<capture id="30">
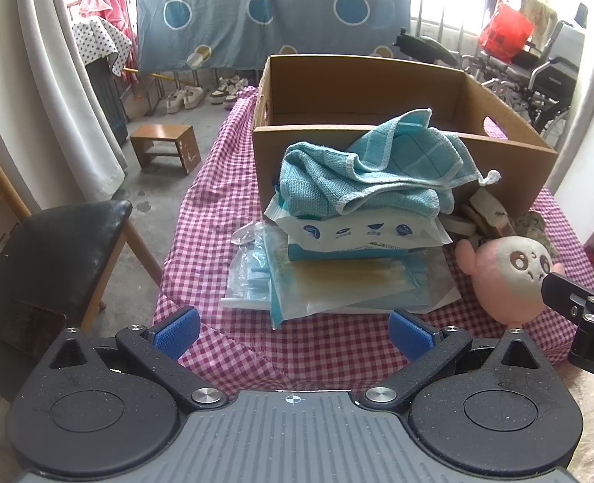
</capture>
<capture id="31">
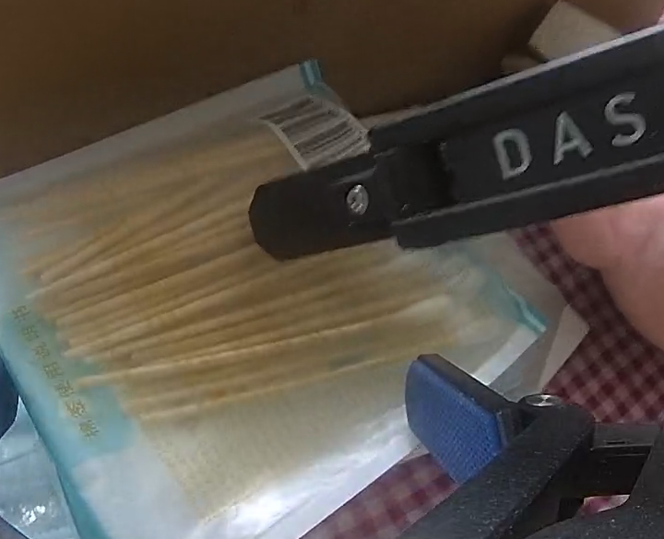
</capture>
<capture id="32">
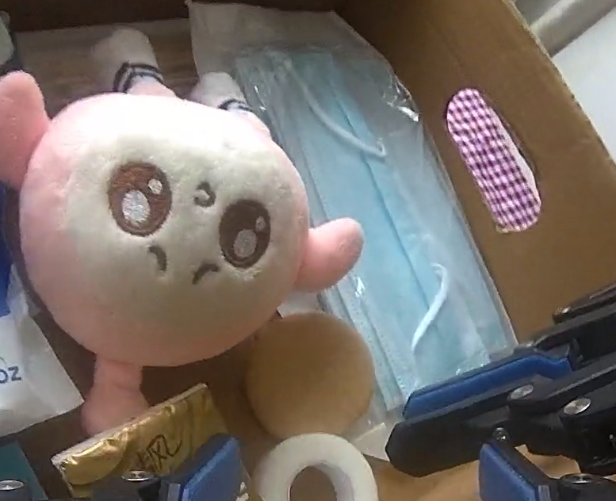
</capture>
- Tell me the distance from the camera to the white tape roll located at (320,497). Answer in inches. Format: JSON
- {"answer_in": 8}
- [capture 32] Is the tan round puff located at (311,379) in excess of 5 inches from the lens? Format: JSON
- {"answer": true}
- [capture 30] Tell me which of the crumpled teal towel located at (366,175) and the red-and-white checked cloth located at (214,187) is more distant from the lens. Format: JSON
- {"answer": "red-and-white checked cloth"}
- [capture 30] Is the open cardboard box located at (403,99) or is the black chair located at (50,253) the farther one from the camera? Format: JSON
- {"answer": "open cardboard box"}
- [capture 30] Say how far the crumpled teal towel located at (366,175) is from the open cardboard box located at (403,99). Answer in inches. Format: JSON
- {"answer_in": 14}
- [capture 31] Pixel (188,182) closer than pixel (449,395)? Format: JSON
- {"answer": false}
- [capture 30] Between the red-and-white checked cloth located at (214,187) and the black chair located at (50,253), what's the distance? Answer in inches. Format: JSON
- {"answer_in": 13}
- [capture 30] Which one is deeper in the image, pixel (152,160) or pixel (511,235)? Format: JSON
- {"answer": "pixel (152,160)"}
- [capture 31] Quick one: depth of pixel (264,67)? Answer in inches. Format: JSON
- {"answer_in": 8}
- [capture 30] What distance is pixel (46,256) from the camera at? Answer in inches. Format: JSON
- {"answer_in": 14}
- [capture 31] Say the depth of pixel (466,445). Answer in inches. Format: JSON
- {"answer_in": 4}
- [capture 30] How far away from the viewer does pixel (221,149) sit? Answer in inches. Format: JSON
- {"answer_in": 15}
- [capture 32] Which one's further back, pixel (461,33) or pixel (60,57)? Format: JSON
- {"answer": "pixel (461,33)"}
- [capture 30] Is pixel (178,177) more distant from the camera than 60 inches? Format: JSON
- {"answer": false}
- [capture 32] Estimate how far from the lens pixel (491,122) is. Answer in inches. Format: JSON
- {"answer_in": 11}
